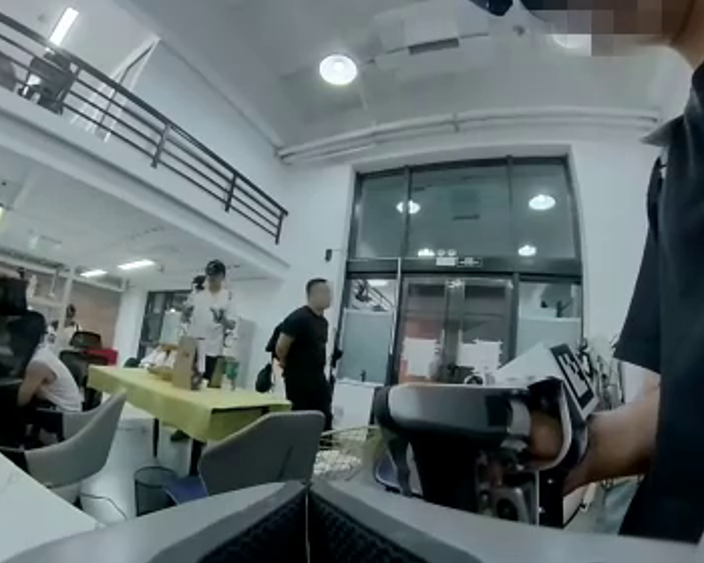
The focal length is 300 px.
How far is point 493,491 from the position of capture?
0.571 feet

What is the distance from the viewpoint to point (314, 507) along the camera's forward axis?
85 millimetres

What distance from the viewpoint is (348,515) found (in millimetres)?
75

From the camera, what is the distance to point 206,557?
0.153 feet

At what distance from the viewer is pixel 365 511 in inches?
2.99
